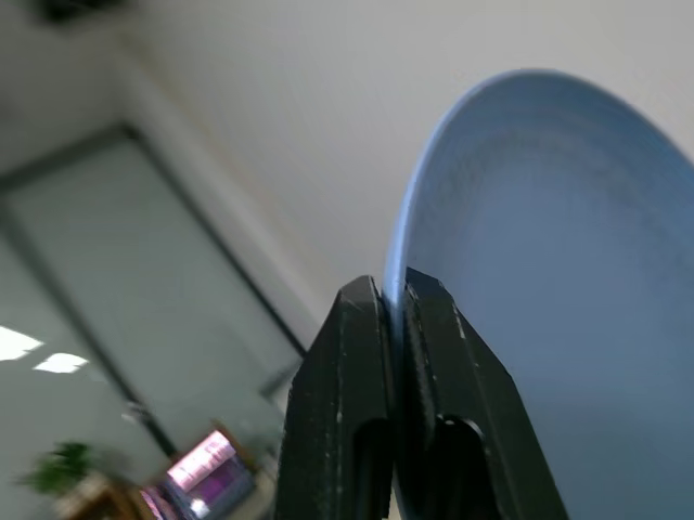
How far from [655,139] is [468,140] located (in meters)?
0.099

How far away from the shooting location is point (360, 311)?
0.073m

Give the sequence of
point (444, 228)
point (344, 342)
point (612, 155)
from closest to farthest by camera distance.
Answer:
point (344, 342) < point (444, 228) < point (612, 155)

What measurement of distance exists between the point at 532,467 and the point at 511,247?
92 millimetres

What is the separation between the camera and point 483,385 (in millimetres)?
64

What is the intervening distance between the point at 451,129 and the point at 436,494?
0.289ft

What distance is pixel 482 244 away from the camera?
0.435 feet

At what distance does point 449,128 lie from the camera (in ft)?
0.369

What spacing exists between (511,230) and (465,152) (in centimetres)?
3.2

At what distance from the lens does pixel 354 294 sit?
3.14 inches

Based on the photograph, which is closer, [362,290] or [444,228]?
[362,290]

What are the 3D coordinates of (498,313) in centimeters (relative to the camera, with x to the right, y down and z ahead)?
(4.8, 1.7, 13.1)

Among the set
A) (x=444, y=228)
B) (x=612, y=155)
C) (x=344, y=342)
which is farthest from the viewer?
(x=612, y=155)

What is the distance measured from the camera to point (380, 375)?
0.063m

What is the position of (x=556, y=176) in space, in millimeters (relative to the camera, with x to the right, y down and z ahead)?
(80, -31, 159)

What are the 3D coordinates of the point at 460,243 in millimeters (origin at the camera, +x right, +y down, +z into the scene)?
(35, -5, 127)

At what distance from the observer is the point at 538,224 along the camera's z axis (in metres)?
0.150

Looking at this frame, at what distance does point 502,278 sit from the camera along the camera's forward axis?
134mm

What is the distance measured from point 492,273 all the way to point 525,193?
36 mm

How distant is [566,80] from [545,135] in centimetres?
2.0

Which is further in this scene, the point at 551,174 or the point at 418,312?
the point at 551,174

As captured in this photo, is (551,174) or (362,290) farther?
(551,174)

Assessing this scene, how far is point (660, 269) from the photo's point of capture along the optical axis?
0.178 m
